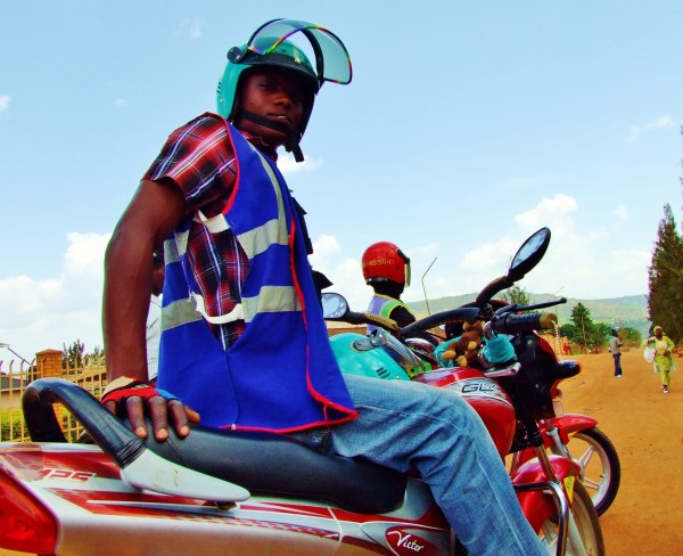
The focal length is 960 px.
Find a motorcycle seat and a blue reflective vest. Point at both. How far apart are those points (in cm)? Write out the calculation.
Motorcycle seat: at (285, 467), depth ≈ 202.0 cm
Blue reflective vest: at (270, 311), depth ≈ 211.0 cm
Offset across the image ≈ 32.7 cm
Depth offset = 211.0 - 202.0 = 9.0 cm
Straight-line distance = √(offset across the image² + depth offset²) = √(32.7² + 9.0²) = 33.9 cm
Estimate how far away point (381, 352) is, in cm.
246.8
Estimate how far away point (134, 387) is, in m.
1.948
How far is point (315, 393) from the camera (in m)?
2.098
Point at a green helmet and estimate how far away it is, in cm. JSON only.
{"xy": [288, 59], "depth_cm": 234.2}
